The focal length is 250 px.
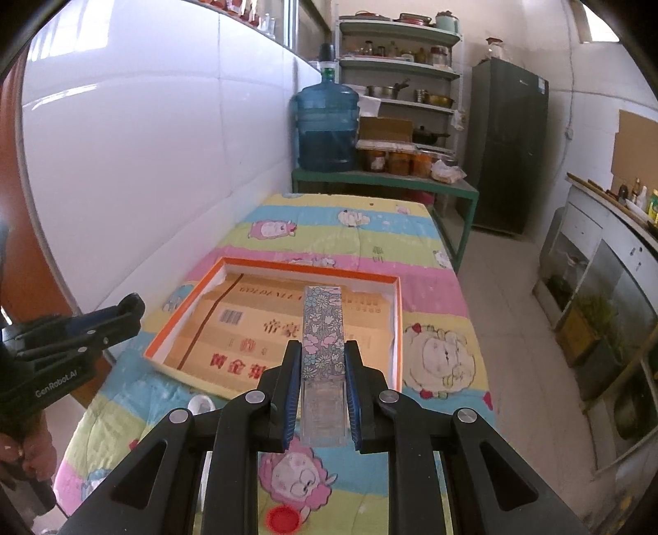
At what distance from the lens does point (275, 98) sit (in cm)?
70.0

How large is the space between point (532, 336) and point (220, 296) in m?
1.331

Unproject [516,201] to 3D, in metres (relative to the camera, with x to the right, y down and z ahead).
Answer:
(1.590, -0.668, 1.579)

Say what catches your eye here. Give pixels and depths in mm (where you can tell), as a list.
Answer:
- long flat case (322,353): 111 mm
- red cap (283,519)

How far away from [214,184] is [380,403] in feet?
1.830

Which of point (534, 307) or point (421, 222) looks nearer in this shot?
point (421, 222)

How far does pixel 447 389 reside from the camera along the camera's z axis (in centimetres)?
25.2

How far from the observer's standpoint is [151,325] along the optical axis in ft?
1.064

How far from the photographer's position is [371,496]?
16.4cm

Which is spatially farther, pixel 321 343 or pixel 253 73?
pixel 253 73

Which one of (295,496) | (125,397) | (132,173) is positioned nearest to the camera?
(295,496)

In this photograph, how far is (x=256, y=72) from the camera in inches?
21.02

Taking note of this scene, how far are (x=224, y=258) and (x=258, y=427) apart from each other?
15.48 inches

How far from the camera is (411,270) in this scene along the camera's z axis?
443 millimetres

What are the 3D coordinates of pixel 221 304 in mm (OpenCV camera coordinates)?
(-152, 34, 353)

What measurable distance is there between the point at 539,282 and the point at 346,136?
1.329 metres

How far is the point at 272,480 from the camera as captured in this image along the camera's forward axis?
17.7 centimetres

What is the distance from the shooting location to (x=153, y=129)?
0.935 feet
